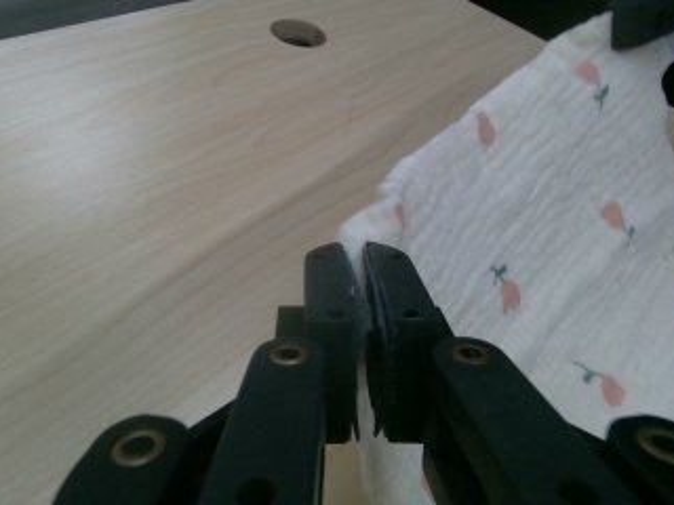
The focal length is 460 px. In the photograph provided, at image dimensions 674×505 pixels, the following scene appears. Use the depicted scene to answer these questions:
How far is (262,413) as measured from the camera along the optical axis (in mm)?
60

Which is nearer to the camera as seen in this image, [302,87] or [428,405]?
[428,405]

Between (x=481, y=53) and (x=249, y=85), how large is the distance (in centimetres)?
24.4

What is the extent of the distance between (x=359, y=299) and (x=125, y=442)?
0.05 meters

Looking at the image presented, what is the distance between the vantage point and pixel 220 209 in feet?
0.80

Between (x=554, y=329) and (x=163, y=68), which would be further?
(x=163, y=68)

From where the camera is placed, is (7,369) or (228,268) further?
(228,268)

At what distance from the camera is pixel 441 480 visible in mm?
71

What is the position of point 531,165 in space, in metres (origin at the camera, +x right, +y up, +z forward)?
(0.093, 0.042, 0.225)

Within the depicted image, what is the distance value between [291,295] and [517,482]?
17.5cm

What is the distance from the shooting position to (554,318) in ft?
0.77

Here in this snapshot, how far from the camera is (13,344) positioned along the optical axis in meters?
0.17

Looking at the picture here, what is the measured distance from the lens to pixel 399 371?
8.0cm

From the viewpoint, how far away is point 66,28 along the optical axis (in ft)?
1.05

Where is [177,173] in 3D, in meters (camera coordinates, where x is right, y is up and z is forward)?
(-0.091, 0.045, 0.254)

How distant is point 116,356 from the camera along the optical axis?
0.596ft

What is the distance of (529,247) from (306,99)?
18.7cm

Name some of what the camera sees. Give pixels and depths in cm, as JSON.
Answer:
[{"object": "cloth", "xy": [590, 253], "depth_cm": 25.4}]
